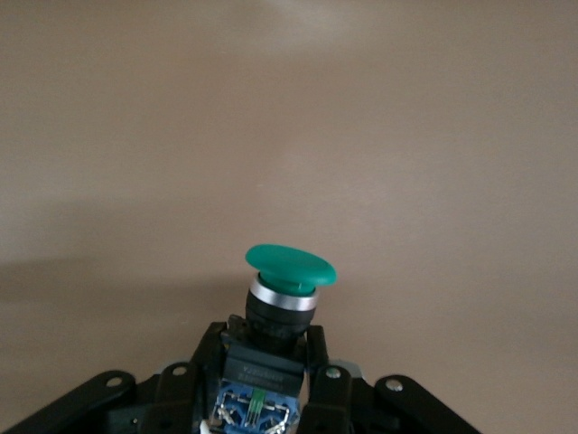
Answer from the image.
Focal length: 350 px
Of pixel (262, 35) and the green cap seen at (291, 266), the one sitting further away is pixel (262, 35).
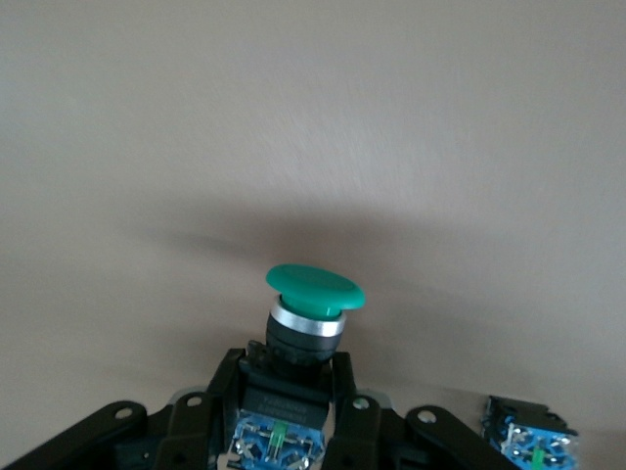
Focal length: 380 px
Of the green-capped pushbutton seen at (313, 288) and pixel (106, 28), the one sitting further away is pixel (106, 28).
